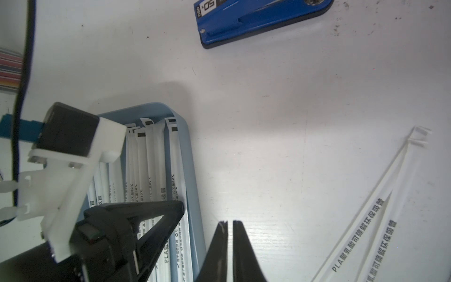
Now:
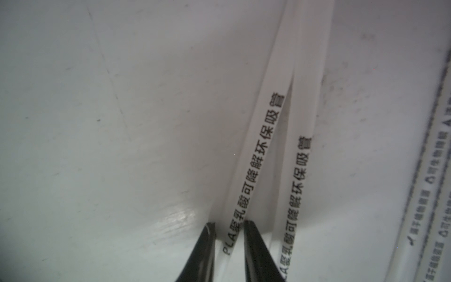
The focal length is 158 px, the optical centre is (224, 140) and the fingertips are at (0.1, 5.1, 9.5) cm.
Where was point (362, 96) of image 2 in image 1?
[425, 209]
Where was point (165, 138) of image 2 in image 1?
[318, 197]
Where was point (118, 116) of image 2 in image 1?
[300, 181]
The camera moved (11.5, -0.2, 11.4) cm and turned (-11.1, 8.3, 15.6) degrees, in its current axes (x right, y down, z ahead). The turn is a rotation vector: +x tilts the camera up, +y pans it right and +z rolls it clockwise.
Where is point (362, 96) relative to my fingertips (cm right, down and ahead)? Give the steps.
Match in image 1: (425, 209)
Lens distortion: small, but non-square pixels can throw off triangulation
Depth ~ 7.8 cm
Right of the camera ~ 6.7 cm
Down from the camera ~ -2.0 cm
From the fingertips = (right, down, depth) - fingertips = (6.7, -2.0, 7.8) - (0.1, 5.1, 9.5) = (6.6, -7.1, -1.7) cm
If I closed now, would that point be between the fingertips? no
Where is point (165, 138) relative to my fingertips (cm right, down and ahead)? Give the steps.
Match in image 1: (318, 197)
Lens distortion: small
With the camera's turn undone = (318, 197) rotated by (11.1, -8.3, -15.6) degrees = (293, 141)
Parallax in x = 293 - 165 = 128 px
Pixels from centre = 293 - 224 = 69 px
Depth = (focal length * move right - pixels from centre * move ahead) / parallax = (158 * 11.5 - 69 * 11.4) / 128 = (1817 - 786.6) / 128 = 1030.4 / 128 = 8.1 cm
Right of the camera = (x - centre x) * depth / focal length = (165 - 224) * 8.1 / 158 = -3.0 cm
Down from the camera = (y - centre y) * depth / focal length = (138 - 140) * 8.1 / 158 = -0.1 cm
From the fingertips = (right, down, depth) - fingertips = (-3.0, -0.1, 8.1) - (0.1, 5.1, 9.5) = (-3.1, -5.2, -1.4) cm
If I closed now, would that point be between the fingertips? no
